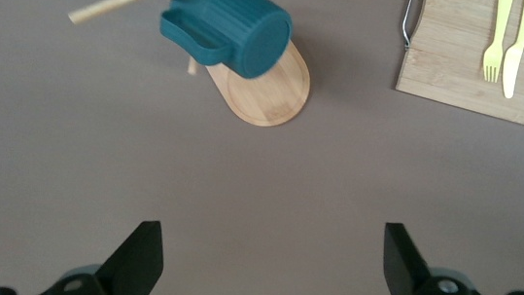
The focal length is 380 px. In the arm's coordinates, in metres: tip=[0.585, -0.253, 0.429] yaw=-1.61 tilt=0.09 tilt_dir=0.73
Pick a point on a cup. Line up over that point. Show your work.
Cup: pixel (229, 32)
Going straight down, the gripper lands at: (307, 134)
Offset right in the picture ≈ -0.058 m
Offset up in the picture ≈ 0.121 m
Picture right, in the arm's axes = (cos(yaw), sin(yaw)) = (cos(-1.61), sin(-1.61)) = (-0.039, -0.999)
Picture up, in the arm's axes = (-sin(yaw), cos(yaw)) = (0.999, -0.039)
Move = offset right × picture right + offset up × picture up = -0.058 × (-0.039, -0.999) + 0.121 × (0.999, -0.039) = (0.123, 0.053) m
Goal = tip + move = (0.585, -0.253) + (0.123, 0.053) = (0.708, -0.200) m
Distance to move = √(0.123² + 0.053²) = 0.134 m
Lined up before the move (within 0.02 m)? 0.134 ≥ 0.02, so no
